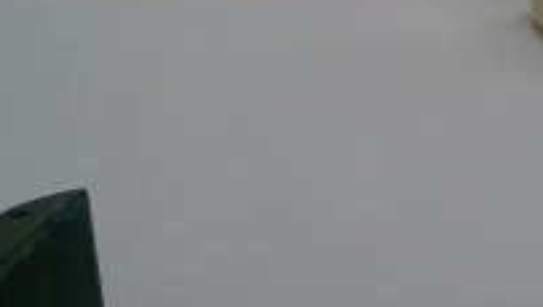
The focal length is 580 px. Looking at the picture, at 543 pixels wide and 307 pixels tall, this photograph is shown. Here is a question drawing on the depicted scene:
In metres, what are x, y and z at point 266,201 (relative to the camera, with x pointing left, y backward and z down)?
(0.002, -0.210, 0.018)

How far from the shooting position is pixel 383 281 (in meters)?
0.176

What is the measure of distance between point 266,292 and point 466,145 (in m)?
0.122

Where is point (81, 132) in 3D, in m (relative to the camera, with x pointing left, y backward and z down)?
(0.077, -0.248, -0.008)

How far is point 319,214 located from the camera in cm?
20.3

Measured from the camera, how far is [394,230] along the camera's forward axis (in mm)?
196

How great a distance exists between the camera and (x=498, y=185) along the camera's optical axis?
0.222 m

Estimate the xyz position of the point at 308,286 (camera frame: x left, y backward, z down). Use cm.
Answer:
(-1.2, -17.4, 4.1)

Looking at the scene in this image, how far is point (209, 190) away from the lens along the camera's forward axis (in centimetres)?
21.5

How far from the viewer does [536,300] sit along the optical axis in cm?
16.9

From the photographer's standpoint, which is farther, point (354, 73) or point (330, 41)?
point (330, 41)

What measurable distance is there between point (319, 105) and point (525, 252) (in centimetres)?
12.0

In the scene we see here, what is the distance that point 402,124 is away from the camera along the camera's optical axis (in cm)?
26.1

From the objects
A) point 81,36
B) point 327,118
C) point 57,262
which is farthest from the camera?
point 81,36

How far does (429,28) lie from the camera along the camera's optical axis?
362 millimetres

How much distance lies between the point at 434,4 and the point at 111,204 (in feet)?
0.931

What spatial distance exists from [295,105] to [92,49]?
0.119m

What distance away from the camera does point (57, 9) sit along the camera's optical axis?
0.368 m

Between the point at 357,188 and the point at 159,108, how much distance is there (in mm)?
102

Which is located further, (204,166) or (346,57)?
(346,57)

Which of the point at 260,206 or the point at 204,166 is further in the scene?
the point at 204,166

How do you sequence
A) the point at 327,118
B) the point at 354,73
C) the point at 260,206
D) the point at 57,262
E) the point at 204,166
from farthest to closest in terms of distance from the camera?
the point at 354,73, the point at 327,118, the point at 204,166, the point at 260,206, the point at 57,262

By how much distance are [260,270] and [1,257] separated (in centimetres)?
11.6
